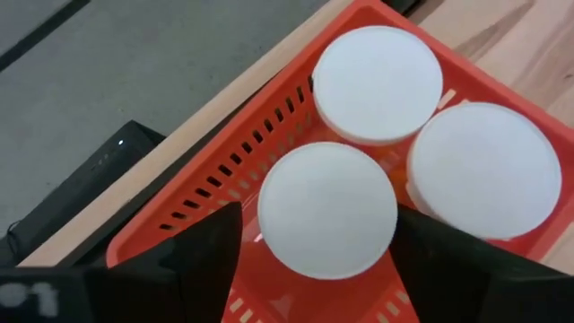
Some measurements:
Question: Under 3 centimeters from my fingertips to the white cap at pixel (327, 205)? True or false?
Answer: True.

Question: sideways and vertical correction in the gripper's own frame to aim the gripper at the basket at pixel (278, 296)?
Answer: It's 0.016 meters to the left and 0.056 meters down.

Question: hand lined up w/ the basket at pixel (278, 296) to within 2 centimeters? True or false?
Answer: False.

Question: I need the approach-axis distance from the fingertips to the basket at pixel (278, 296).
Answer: The basket at pixel (278, 296): 0.017 meters.

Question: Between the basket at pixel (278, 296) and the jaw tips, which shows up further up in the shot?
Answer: In the shot, the jaw tips appear further up.

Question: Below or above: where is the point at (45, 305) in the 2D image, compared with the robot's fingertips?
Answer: The point at (45, 305) appears below the robot's fingertips in the 2D image.

